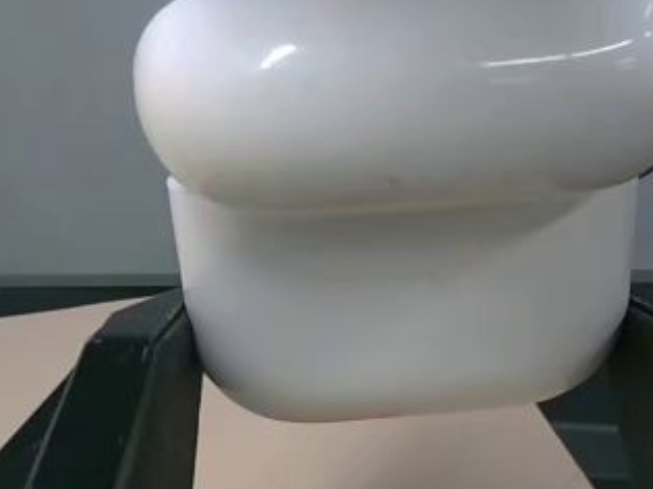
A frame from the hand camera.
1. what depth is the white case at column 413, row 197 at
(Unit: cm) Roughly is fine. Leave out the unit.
8
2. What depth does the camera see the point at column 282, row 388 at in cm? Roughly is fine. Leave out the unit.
9
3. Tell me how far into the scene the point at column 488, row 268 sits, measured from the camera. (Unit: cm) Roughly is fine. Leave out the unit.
8
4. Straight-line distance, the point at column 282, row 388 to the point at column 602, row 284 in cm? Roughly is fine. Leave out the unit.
4
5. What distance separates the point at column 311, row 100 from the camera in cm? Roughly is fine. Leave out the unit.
7
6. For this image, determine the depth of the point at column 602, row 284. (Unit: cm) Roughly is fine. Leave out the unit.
8
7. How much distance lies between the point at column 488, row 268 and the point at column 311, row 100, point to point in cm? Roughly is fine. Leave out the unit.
3
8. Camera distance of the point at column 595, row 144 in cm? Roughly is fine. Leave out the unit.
7
